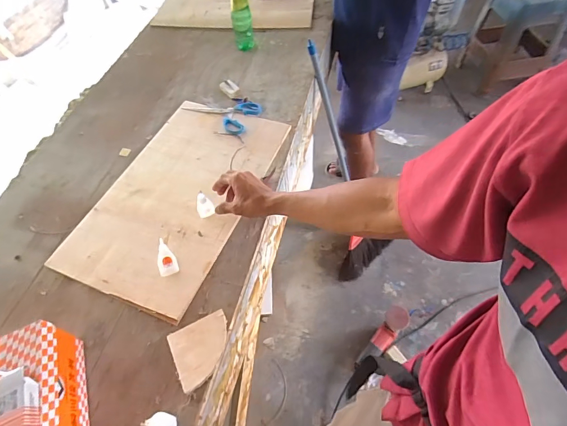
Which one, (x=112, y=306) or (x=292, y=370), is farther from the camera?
(x=292, y=370)

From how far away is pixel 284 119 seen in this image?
88.1 centimetres

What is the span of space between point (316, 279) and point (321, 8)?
3.198 feet

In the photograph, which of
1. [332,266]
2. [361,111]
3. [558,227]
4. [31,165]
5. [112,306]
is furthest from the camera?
[332,266]

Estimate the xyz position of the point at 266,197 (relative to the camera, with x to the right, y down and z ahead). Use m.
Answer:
(-0.030, -0.027, 0.628)

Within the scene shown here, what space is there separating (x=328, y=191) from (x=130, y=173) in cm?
48.5

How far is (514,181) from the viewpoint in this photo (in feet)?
0.77

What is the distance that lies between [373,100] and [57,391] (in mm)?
1133

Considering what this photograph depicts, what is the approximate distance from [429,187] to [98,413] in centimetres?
57.0

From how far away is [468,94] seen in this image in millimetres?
1877

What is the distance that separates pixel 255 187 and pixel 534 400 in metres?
0.48

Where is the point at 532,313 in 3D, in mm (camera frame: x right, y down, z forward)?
(174, 70, 251)

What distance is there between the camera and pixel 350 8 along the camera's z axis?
101.1 centimetres

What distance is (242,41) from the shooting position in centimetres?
104.2

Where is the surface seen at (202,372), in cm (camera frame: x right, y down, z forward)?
(-12.6, 24.7, 56.1)

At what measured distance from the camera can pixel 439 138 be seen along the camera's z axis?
69.97 inches

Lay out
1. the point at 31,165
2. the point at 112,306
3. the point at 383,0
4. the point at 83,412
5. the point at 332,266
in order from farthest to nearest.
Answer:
1. the point at 332,266
2. the point at 383,0
3. the point at 31,165
4. the point at 112,306
5. the point at 83,412

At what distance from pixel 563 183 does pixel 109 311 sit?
663 millimetres

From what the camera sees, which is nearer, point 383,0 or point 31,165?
point 31,165

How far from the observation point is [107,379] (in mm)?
574

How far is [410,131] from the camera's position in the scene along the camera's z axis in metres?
1.81

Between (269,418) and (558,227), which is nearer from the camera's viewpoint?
(558,227)

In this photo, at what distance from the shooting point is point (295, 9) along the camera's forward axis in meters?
1.12
